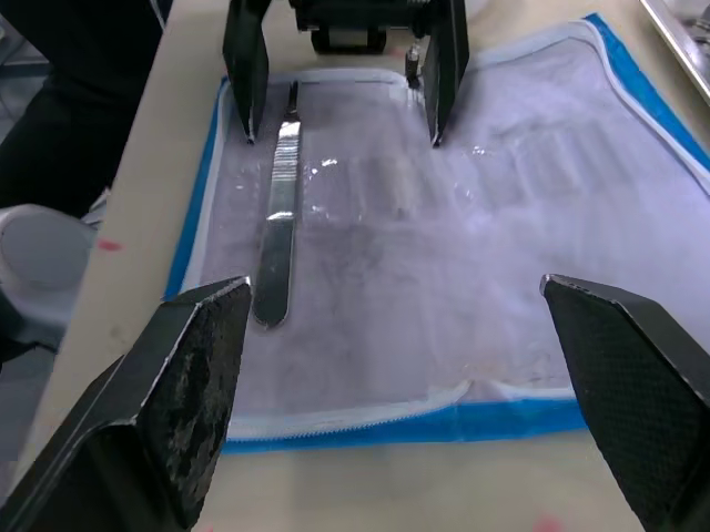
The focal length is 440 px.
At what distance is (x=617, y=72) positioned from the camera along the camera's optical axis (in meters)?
0.18

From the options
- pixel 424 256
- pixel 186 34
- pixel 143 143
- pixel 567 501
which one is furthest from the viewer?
pixel 186 34

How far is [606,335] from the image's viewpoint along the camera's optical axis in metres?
0.07

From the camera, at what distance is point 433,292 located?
5.16 inches

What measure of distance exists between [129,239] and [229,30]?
0.10 meters

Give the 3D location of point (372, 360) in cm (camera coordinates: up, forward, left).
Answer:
(-2.7, 11.8, -0.5)

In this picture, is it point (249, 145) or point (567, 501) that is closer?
point (567, 501)

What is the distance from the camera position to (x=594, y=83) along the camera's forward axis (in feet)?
0.60

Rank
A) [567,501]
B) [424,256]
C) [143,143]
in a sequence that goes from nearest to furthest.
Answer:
[567,501] → [424,256] → [143,143]

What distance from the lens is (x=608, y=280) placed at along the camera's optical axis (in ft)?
0.43

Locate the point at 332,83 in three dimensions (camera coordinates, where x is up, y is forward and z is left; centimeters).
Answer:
(7.8, 18.9, 1.0)

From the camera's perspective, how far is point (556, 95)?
7.07 inches

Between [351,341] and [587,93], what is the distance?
0.482ft

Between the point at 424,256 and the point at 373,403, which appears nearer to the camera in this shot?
the point at 373,403

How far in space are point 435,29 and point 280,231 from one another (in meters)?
0.12

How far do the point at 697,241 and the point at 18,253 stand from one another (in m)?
0.36

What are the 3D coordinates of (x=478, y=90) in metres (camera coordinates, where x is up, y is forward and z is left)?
(0.073, 0.185, -0.053)

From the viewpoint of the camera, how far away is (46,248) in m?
0.30

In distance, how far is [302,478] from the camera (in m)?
0.11

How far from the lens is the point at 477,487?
0.358 feet

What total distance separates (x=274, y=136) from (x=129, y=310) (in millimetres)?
83

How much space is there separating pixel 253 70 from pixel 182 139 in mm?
40

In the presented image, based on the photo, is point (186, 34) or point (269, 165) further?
point (186, 34)
